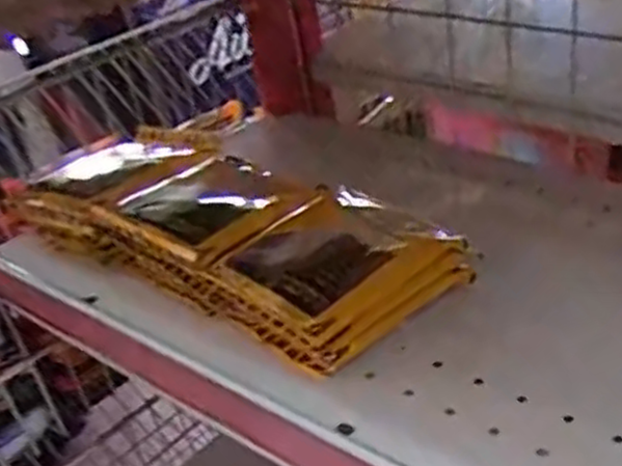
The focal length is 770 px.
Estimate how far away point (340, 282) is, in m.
0.411
